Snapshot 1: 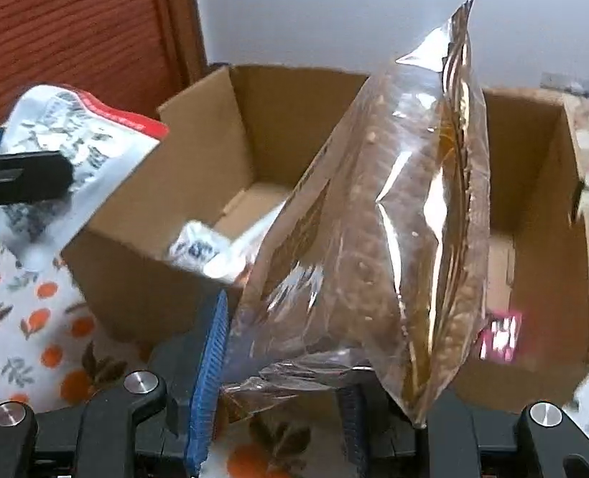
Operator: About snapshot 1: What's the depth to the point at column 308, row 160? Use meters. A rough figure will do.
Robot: 0.4 m from the camera.
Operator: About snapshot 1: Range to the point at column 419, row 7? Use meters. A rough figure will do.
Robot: Approximately 1.7 m.
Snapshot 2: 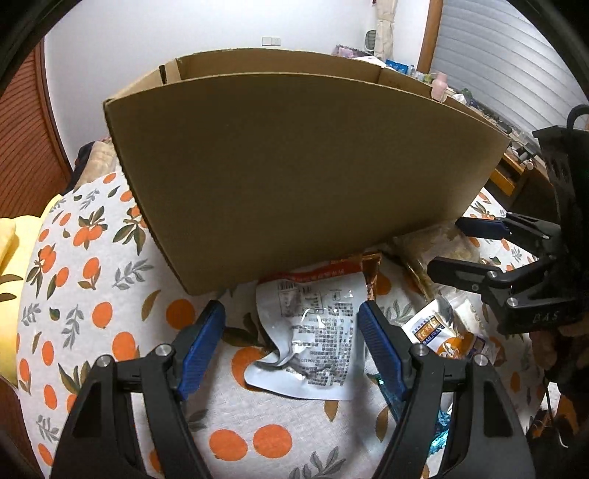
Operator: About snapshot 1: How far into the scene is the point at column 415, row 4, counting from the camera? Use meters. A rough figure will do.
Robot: Approximately 1.7 m.
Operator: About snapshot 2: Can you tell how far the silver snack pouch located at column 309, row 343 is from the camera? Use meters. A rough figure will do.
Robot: It's about 0.1 m away.
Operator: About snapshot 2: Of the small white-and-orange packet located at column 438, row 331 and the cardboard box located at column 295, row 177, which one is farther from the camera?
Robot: The farther one is the small white-and-orange packet.
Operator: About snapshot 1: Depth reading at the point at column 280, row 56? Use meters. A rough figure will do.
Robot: About 2.1 m.
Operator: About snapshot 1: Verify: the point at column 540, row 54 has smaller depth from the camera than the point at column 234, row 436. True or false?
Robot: False
